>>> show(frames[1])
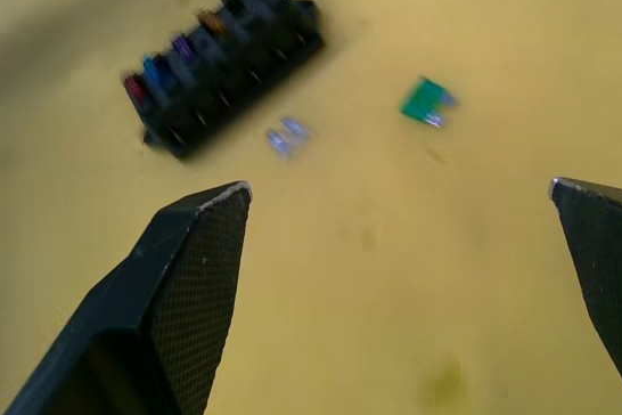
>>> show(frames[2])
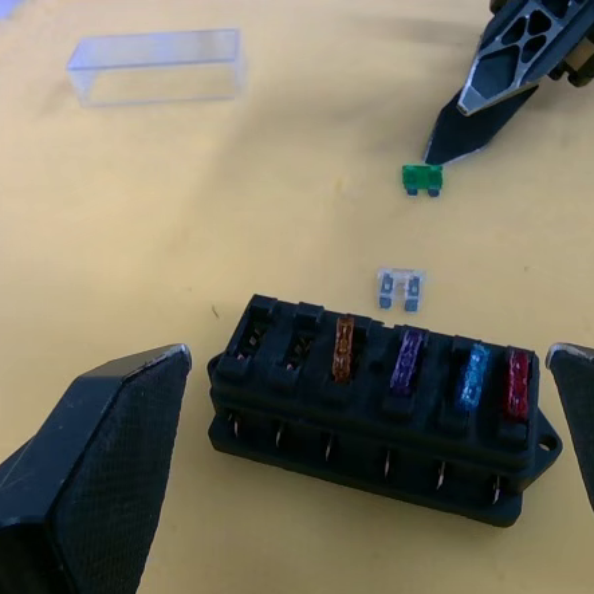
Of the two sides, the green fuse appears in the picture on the right.
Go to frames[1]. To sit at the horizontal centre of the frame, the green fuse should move left.
